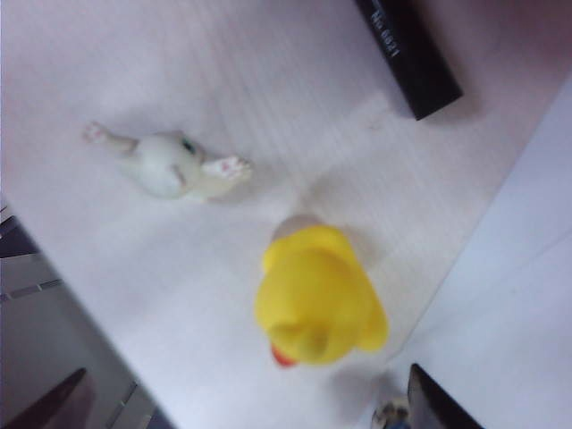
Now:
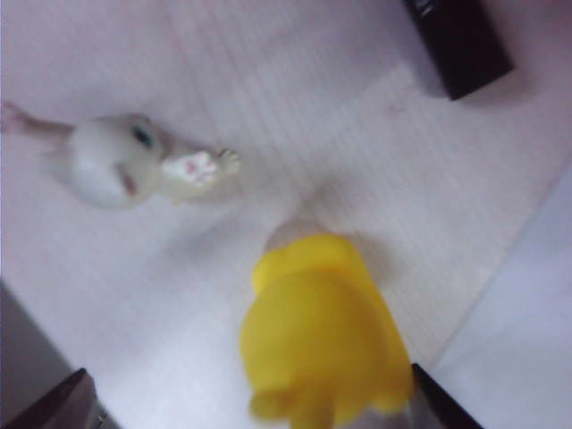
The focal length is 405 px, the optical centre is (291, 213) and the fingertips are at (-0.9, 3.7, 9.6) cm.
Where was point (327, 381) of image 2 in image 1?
[323, 322]
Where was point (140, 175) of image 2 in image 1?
[188, 173]
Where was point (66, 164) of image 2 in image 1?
[136, 166]
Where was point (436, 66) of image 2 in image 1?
[404, 94]
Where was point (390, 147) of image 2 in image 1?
[370, 158]
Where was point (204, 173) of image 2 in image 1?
[234, 171]
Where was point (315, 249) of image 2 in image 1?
[312, 235]
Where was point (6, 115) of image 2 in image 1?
[93, 131]
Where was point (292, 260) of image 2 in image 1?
[295, 246]
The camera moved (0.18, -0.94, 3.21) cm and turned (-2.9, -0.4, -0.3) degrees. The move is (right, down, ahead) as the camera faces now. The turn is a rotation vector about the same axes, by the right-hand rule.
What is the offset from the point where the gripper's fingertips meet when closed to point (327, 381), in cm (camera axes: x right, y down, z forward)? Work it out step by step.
In image 1: (323, 322)
Lens distortion: small
With the camera's turn undone = (323, 322) rotated by (2.9, 0.4, 0.3) degrees = (325, 301)
Disparity in y = 301 - 381 = -80 px
Pixels from centre = 301 - 213 = 88 px
Depth = (focal length · move down - pixels from centre · move ahead) / disparity = (405 · (-0.94) - 88 · 3.21) / (-80) = (-380.7 - 282.48) / (-80) = -663.18 / (-80) = 8.3 cm
Right of the camera = (x - centre x) · depth / focal length = (327 - 291) · 8.3 / 405 = 0.7 cm
Down from the camera = (y - centre y) · depth / focal length = (381 - 213) · 8.3 / 405 = 3.4 cm
Offset = (right, down, depth) - fingertips = (0.7, 3.4, 8.3) - (-0.9, 3.7, 9.6) = (1.6, -0.3, -1.3) cm
Would closing now pinch that exact spot? yes
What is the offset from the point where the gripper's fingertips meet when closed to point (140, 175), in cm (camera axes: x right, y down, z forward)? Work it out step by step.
In image 1: (188, 173)
Lens distortion: small
With the camera's turn undone = (188, 173) rotated by (2.9, 0.4, 0.3) degrees = (191, 152)
Disparity in x = 191 - 140 = 51 px
Pixels from centre = 191 - 291 = -100 px
Depth = (focal length · move right - pixels from centre · move ahead) / disparity = (405 · 0.18 - (-100) · 3.21) / 51 = (72.9 - (-321)) / 51 = 393.9 / 51 = 7.7 cm
Right of the camera = (x - centre x) · depth / focal length = (140 - 291) · 7.7 / 405 = -2.9 cm
Down from the camera = (y - centre y) · depth / focal length = (175 - 213) · 7.7 / 405 = -0.7 cm
Offset = (right, down, depth) - fingertips = (-2.9, -0.7, 7.7) - (-0.9, 3.7, 9.6) = (-2.0, -4.4, -1.9) cm
Would closing now pinch that exact spot? no
